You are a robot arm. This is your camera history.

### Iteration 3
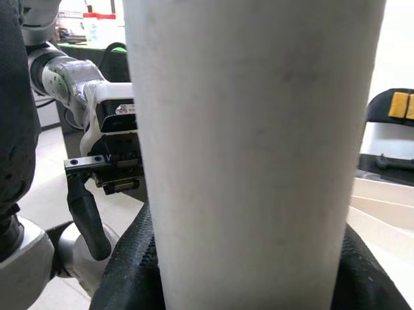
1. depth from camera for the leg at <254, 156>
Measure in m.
0.048 metres

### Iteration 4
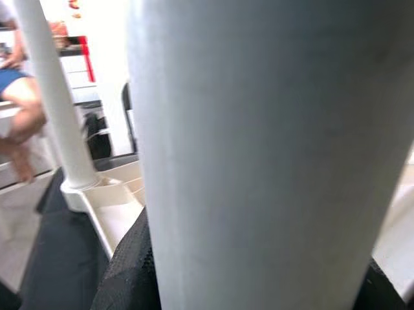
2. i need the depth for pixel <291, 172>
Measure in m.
0.046 metres
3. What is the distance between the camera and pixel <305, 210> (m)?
0.050 metres
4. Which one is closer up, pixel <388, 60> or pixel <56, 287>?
pixel <388, 60>
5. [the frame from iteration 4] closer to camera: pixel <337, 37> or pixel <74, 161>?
pixel <337, 37>
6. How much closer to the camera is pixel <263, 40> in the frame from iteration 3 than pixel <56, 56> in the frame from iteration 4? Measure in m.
0.295 metres
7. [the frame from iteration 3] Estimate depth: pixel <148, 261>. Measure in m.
0.062 metres
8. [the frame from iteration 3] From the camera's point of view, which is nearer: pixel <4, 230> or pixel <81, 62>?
pixel <4, 230>
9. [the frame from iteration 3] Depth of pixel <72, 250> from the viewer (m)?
0.311 metres
